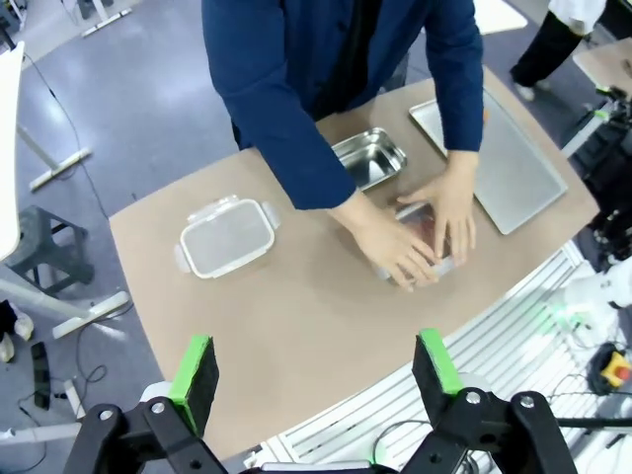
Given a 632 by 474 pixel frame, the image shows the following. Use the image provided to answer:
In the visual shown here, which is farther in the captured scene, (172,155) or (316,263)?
(172,155)

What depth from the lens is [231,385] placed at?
2.112 feet

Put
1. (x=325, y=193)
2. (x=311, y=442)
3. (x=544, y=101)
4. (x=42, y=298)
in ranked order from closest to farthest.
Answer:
(x=325, y=193) < (x=311, y=442) < (x=42, y=298) < (x=544, y=101)

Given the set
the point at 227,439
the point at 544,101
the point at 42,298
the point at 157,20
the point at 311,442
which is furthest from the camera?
the point at 157,20

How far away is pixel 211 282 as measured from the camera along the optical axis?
71.5 centimetres

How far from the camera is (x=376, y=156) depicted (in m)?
0.836

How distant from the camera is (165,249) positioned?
0.737 m

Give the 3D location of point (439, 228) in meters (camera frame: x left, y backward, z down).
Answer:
(-0.235, -0.651, -0.026)

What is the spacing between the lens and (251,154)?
2.710 feet

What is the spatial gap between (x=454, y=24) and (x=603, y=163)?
2107 mm

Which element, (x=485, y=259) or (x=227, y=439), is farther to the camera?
(x=485, y=259)

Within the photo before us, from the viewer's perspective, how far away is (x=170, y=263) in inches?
28.60

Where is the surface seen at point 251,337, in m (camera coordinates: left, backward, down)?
(0.126, -0.679, 0.186)

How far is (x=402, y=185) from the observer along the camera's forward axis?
811mm

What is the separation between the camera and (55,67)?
2.157 m

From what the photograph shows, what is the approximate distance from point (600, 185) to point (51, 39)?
4733 mm

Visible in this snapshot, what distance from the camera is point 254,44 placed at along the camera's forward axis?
0.461 meters

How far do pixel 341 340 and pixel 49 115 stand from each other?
2604 mm

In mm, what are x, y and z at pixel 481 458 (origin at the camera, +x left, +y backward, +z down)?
(-412, -710, 538)

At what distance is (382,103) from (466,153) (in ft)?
1.145

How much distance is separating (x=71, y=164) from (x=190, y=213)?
5.399ft

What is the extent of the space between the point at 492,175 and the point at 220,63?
69.8 cm
